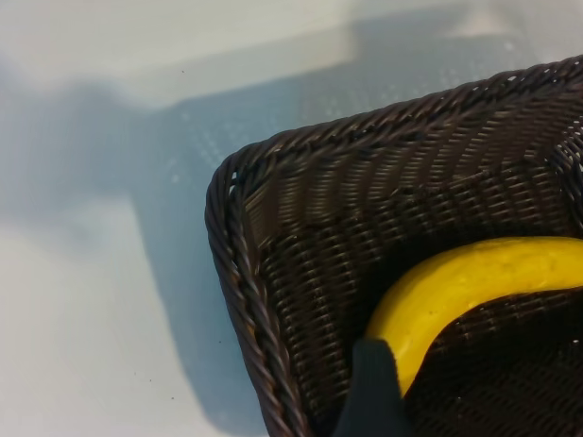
Prompt: Where in the image can you see the banana?
Response: column 461, row 292

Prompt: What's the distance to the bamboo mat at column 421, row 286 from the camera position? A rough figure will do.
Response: No bamboo mat in this image

Prompt: Taking depth into account, what's the distance between the point at column 172, row 198 and the point at column 216, row 260? A rough figure will do.
Response: 0.04 metres

